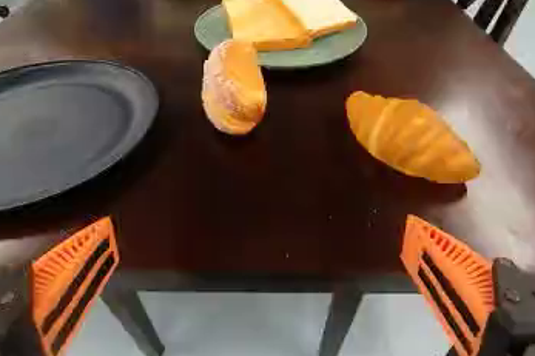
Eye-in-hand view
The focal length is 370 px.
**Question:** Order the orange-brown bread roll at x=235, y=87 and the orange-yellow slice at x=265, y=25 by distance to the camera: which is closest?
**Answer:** the orange-brown bread roll

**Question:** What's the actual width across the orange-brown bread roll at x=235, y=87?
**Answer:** 6.5 centimetres

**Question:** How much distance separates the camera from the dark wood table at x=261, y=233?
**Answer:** 29.4 centimetres

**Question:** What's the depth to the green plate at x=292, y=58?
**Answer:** 50.2 centimetres

